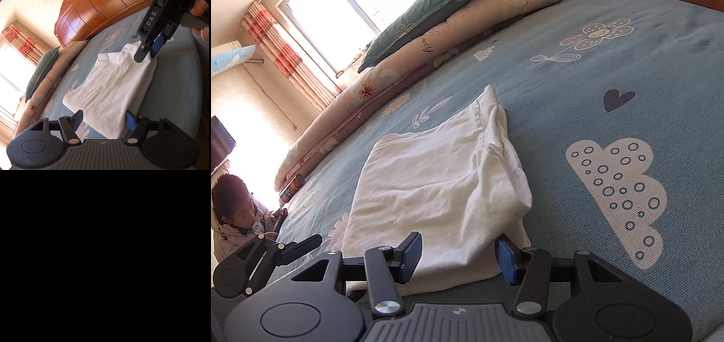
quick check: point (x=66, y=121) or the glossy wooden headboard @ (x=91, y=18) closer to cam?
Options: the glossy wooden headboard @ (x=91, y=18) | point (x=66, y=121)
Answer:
point (x=66, y=121)
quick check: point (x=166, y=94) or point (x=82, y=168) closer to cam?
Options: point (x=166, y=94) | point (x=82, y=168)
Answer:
point (x=82, y=168)
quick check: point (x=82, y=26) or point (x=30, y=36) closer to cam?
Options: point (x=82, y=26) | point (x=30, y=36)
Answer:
point (x=82, y=26)
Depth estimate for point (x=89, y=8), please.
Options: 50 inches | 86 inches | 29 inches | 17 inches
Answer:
29 inches
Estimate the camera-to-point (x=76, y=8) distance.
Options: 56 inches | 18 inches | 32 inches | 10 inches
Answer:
32 inches
